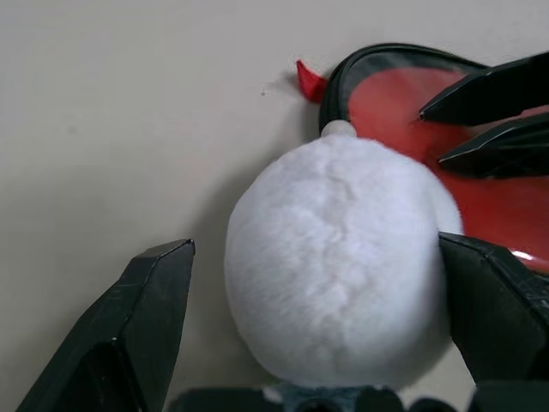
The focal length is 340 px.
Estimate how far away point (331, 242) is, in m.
0.081
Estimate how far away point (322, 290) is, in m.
0.077
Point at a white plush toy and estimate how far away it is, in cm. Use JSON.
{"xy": [338, 267], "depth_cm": 7.8}
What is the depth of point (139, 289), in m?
0.067
